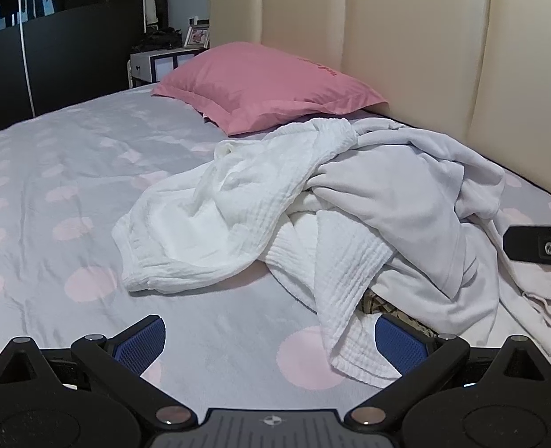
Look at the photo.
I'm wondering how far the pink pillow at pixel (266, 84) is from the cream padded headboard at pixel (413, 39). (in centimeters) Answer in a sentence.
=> The straight-line distance between the cream padded headboard at pixel (413, 39) and the pink pillow at pixel (266, 84) is 44.4 cm.
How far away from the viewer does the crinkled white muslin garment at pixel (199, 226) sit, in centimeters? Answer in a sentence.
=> The camera is separated from the crinkled white muslin garment at pixel (199, 226) by 42.3 cm.
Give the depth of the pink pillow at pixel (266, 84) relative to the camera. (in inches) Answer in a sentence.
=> From the lens, the pink pillow at pixel (266, 84) is about 33.7 in away.
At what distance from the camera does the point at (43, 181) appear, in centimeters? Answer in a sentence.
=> From the lens, the point at (43, 181) is about 59.6 cm away.
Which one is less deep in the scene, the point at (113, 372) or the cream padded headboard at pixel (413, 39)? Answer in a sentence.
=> Measured from the camera, the closer of the point at (113, 372) and the cream padded headboard at pixel (413, 39) is the point at (113, 372).
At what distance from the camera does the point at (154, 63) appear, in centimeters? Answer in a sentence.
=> Along the camera's viewing axis, the point at (154, 63) is 151.4 cm out.
